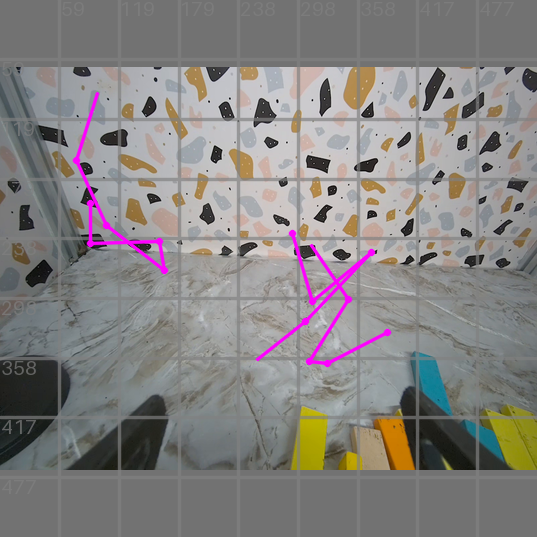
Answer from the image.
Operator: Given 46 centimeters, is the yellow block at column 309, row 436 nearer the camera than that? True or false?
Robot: True
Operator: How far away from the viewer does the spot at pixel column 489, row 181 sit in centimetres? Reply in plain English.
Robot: The camera depth at the spot at pixel column 489, row 181 is 52.8 centimeters.
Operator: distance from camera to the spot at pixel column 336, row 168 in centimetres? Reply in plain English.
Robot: Along the camera's viewing axis, the spot at pixel column 336, row 168 is 49.3 centimeters out.
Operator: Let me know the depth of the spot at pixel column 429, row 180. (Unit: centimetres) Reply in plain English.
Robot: The image puts the spot at pixel column 429, row 180 at a depth of 51.9 centimeters.
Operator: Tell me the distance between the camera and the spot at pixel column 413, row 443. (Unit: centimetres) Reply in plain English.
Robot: The camera's distance to the spot at pixel column 413, row 443 comes out to 8.2 centimeters.
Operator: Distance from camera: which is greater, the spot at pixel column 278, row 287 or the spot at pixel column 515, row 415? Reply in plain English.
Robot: Out of the spot at pixel column 278, row 287 and the spot at pixel column 515, row 415, the one further from the camera is the spot at pixel column 278, row 287.
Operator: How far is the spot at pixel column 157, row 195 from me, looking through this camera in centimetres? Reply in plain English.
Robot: Relative to the camera, the spot at pixel column 157, row 195 sits at a depth of 49.0 centimeters.
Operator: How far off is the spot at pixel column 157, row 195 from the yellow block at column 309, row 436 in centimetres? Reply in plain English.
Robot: The spot at pixel column 157, row 195 lies at a distance from the yellow block at column 309, row 436 of about 48.8 centimeters.
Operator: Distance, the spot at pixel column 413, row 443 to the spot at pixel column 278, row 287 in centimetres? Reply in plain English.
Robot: The direct distance between the spot at pixel column 413, row 443 and the spot at pixel column 278, row 287 works out to 36.9 centimeters.
